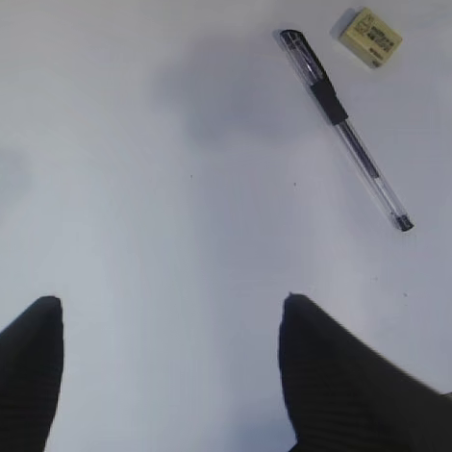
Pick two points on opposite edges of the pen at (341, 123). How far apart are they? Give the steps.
Actual size ≈ 15.1 cm
Edge pixels: (285, 29), (406, 230)
Size in the image = √((406 - 285)² + (230 - 29)²) = 235 px
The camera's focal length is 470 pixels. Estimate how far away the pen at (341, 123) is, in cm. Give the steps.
Depth = focal length · actual size / size in the image = 470 · 15.1 / 235 = 30.2 cm
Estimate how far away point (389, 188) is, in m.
0.313
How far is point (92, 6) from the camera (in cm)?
29.7
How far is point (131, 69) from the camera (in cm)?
29.9
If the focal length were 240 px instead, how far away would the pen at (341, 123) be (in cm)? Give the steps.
Depth = focal length · actual size / size in the image = 240 · 15.1 / 235 = 15.4 cm
